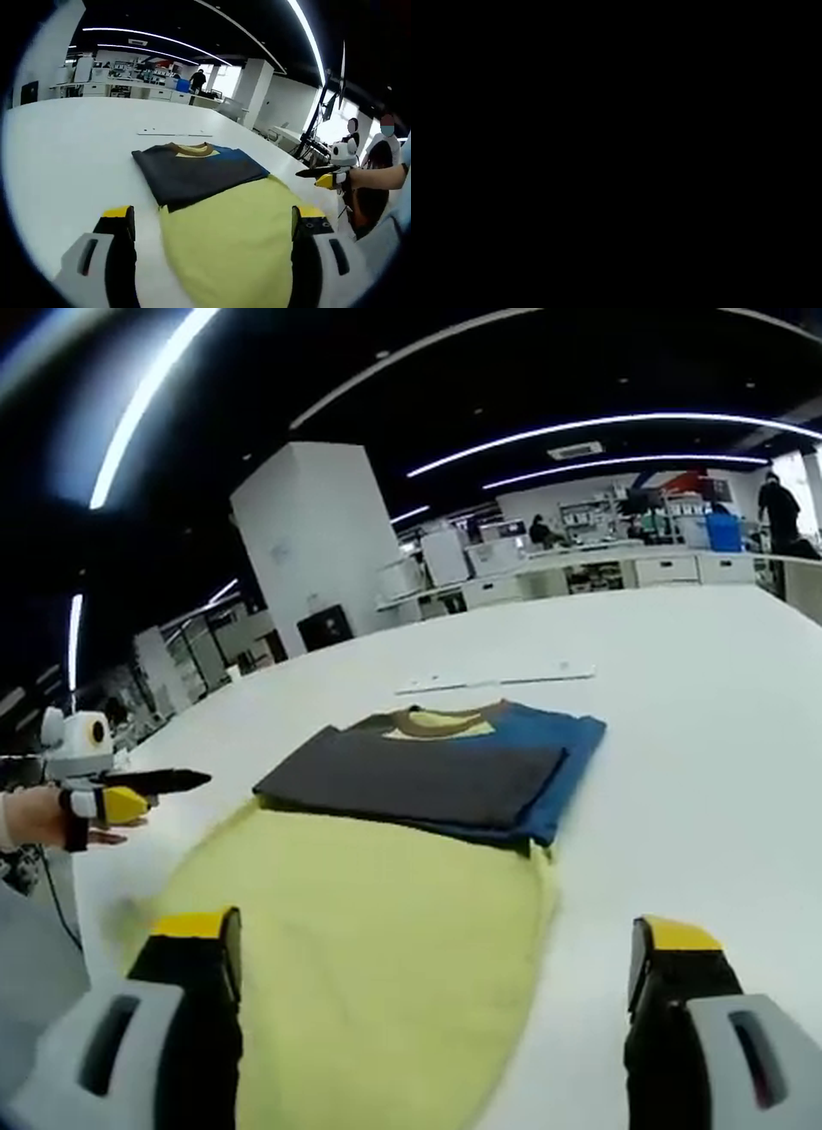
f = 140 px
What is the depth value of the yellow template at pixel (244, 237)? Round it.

17 centimeters

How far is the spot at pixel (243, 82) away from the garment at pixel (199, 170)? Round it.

453 centimeters

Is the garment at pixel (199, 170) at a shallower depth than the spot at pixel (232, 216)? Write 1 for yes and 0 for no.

0

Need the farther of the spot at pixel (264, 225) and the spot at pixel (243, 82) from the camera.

the spot at pixel (243, 82)

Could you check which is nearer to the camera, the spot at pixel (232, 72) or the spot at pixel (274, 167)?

the spot at pixel (274, 167)

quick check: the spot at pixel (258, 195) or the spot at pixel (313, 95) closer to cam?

the spot at pixel (258, 195)

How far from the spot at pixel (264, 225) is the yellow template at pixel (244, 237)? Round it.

5 centimeters

